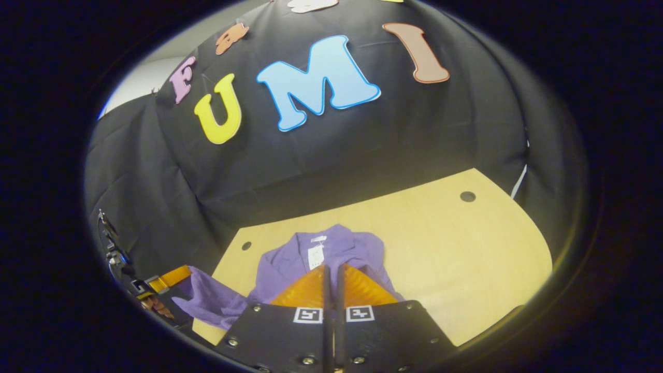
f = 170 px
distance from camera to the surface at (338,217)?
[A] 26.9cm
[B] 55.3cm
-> B
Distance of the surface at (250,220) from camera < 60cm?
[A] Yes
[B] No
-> B
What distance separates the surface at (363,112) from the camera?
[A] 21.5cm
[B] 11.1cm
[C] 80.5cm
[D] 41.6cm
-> D
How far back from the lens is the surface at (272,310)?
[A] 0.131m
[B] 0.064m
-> B
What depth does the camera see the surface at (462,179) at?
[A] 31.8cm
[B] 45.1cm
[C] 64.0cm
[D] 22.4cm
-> B
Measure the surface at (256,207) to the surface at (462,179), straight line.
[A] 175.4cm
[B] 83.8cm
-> B
